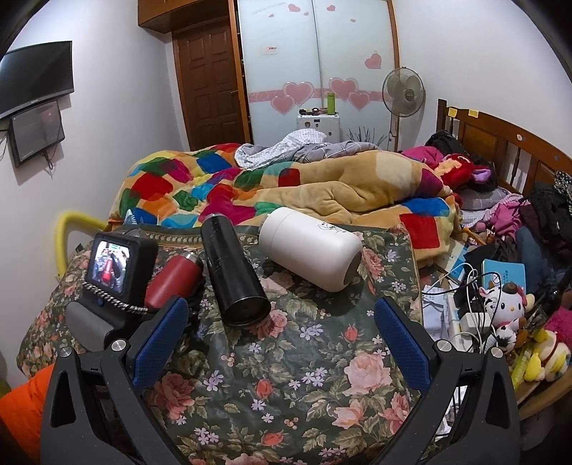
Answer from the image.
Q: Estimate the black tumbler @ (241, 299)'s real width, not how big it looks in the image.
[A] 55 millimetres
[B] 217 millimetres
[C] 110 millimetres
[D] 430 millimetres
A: [A]
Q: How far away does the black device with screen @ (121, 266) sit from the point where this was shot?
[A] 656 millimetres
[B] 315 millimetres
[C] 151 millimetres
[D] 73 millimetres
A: [C]
